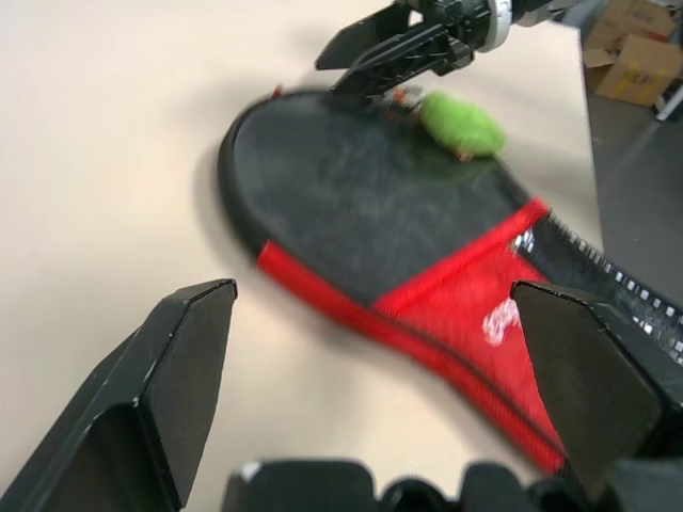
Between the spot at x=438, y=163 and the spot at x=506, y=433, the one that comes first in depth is the spot at x=506, y=433.
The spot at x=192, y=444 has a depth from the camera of 7.2 centimetres.
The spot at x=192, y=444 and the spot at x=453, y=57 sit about 26.8 centimetres from each other.
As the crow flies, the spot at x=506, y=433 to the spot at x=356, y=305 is 7.8 centimetres.
